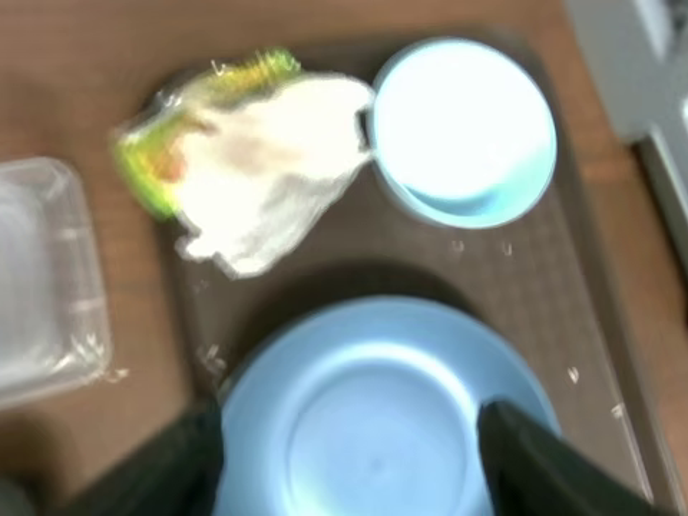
Along the camera's viewing axis, the large dark-blue bowl @ (x=373, y=364) is 0.302 m out.
Pixel (x=665, y=300) lies at roughly 0.350 m from the camera.
The real-world distance between the crumpled tissue @ (x=267, y=171) and pixel (x=267, y=250) is approximately 0.051 m.
Along the camera's viewing axis, the crumpled tissue @ (x=267, y=171) is 0.293 m out.
In terms of distance to the camera, between pixel (x=532, y=453) and pixel (x=49, y=386) the larger belongs to pixel (x=49, y=386).
